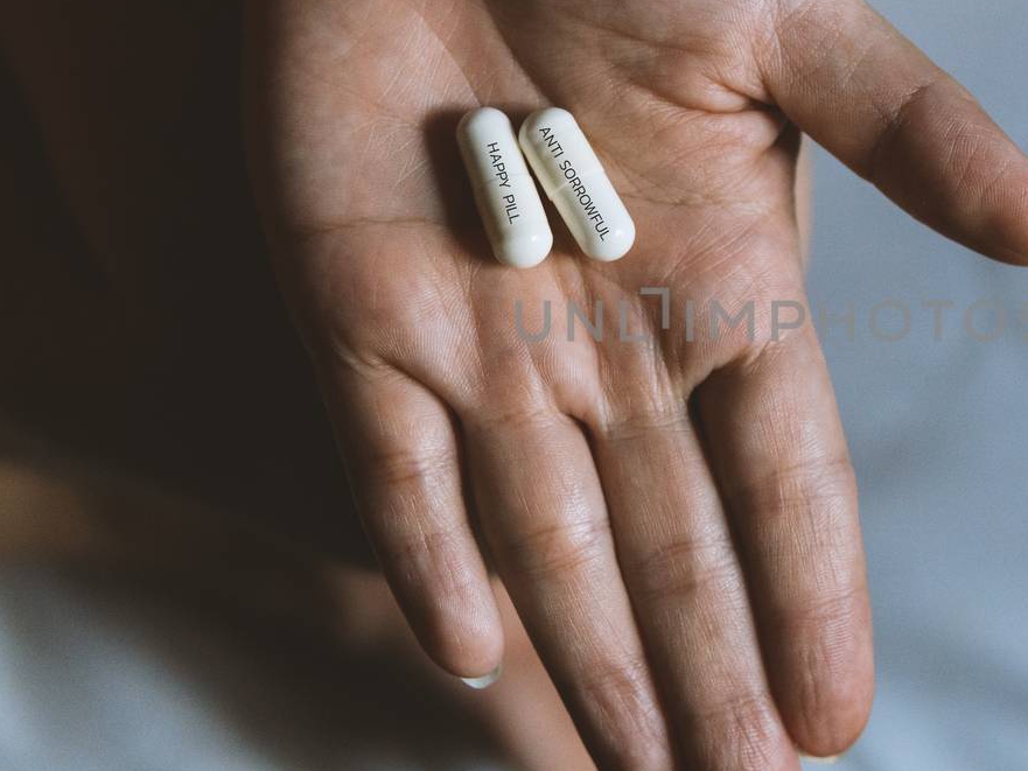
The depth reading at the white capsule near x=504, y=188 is 33.2 centimetres.
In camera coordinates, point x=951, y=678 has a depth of 39.9 centimetres.
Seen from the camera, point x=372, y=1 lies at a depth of 34.1 centimetres.
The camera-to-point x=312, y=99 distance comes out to 33.5 centimetres.
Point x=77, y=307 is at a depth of 37.1 centimetres.
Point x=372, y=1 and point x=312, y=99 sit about 1.7 centimetres from each other.
